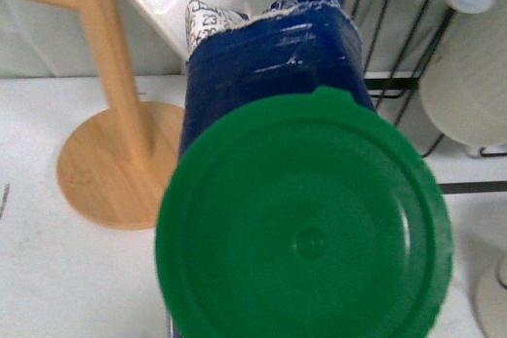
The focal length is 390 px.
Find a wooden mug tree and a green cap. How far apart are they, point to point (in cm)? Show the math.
Wooden mug tree: at (117, 162), depth ~ 29.8 cm
Green cap: at (303, 246), depth ~ 6.0 cm
Gap in the image plane ~ 10.4 cm
Depth gap = 29.8 - 6.0 = 23.8 cm
Distance = sqrt(gap in the image plane**2 + depth gap**2) = sqrt(10.4**2 + 23.8**2) = 26.0 cm
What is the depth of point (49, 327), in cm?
23.8
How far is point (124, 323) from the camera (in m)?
0.239
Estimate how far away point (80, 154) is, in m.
0.302
